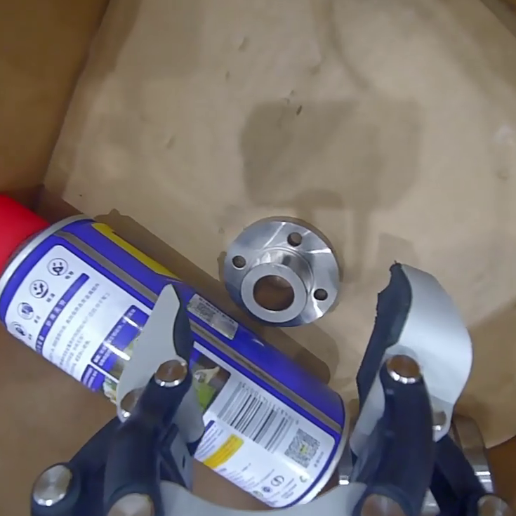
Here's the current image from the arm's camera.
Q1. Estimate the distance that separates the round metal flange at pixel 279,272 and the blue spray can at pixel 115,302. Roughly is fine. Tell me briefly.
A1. Roughly 7cm.

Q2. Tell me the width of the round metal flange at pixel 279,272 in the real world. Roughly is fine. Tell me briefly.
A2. Around 5cm across.

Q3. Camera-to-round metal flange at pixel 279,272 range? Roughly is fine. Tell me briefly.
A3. 15cm or so.

